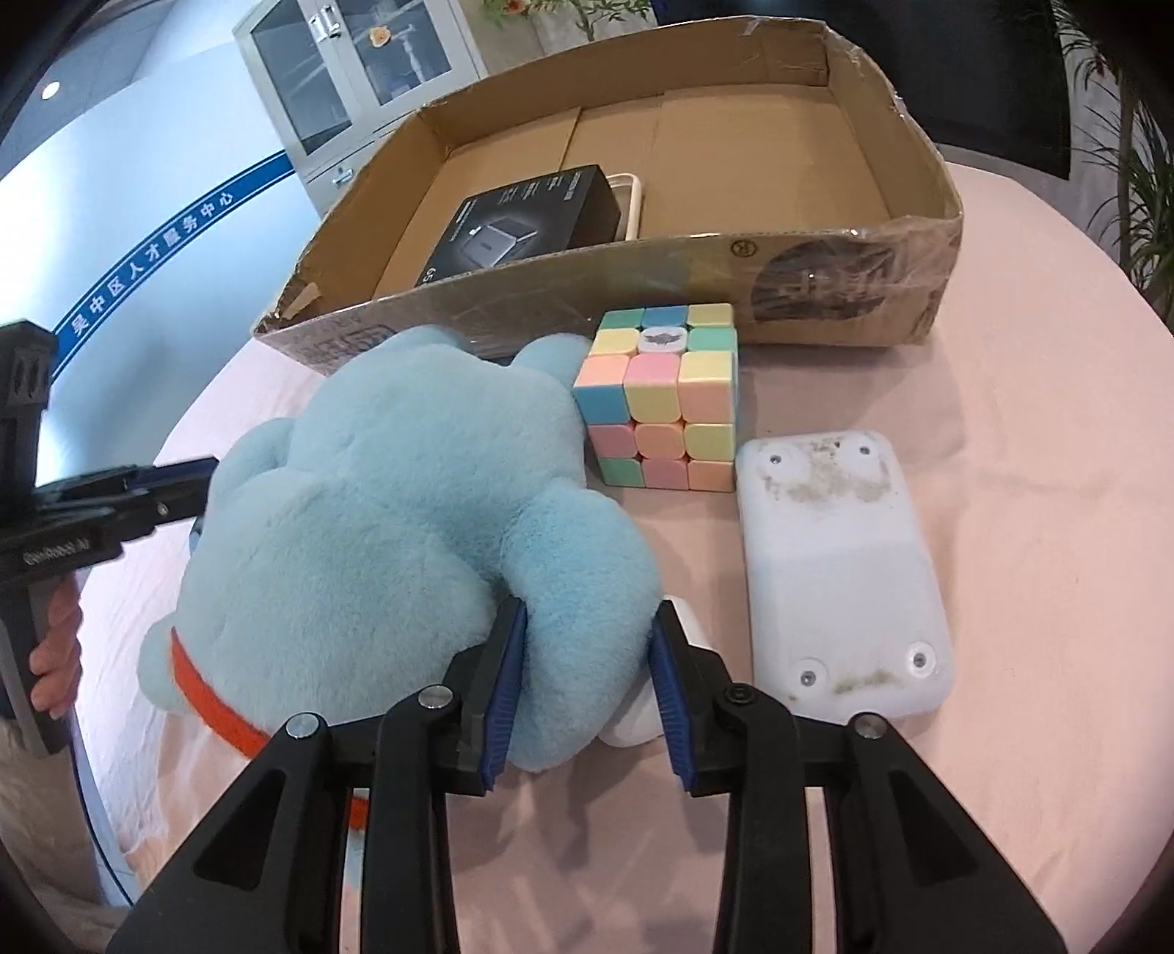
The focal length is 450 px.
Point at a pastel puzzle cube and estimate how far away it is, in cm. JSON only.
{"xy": [658, 376], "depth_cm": 14.8}
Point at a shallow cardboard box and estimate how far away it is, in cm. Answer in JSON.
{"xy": [797, 200], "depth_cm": 23.2}
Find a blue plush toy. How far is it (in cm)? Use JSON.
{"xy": [368, 528], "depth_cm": 10.8}
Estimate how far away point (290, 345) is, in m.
0.262
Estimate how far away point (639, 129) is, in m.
0.309
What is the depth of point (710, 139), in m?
0.275
